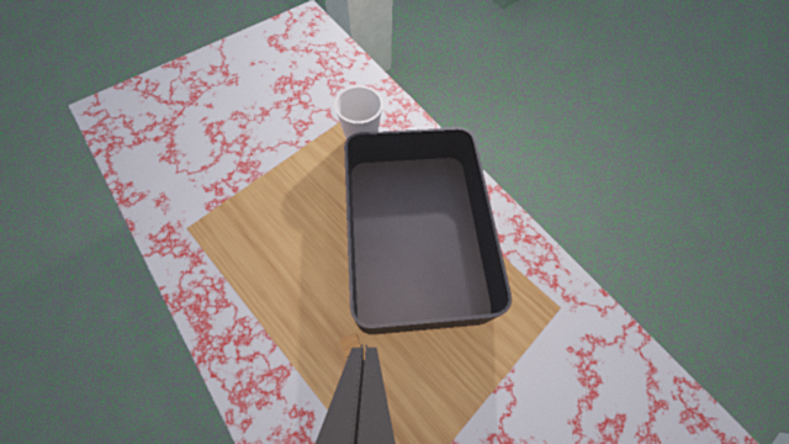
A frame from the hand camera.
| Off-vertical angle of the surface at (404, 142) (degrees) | 0 |
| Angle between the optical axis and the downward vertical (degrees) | 24 |
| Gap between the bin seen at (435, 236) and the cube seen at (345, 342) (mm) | 8 |
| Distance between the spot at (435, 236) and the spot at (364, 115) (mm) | 257 |
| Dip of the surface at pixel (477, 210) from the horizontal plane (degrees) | 89 |
